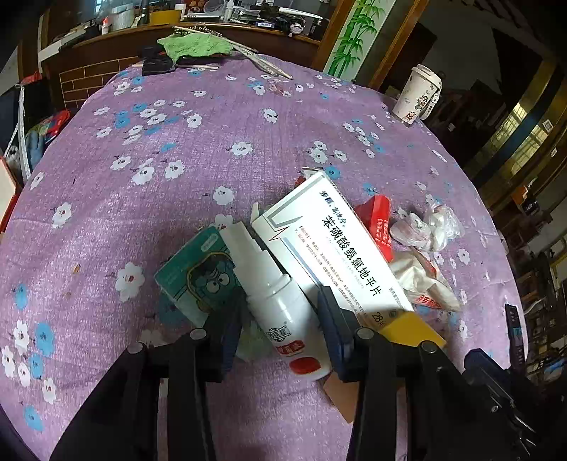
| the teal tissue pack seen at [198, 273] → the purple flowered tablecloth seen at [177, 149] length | 14 centimetres. |
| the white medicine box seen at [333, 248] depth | 11 centimetres. |
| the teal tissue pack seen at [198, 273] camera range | 12 centimetres. |
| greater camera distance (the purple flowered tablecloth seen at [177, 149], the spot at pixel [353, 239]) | The purple flowered tablecloth seen at [177, 149]. |
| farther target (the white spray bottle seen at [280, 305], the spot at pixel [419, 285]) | The spot at pixel [419, 285]. |
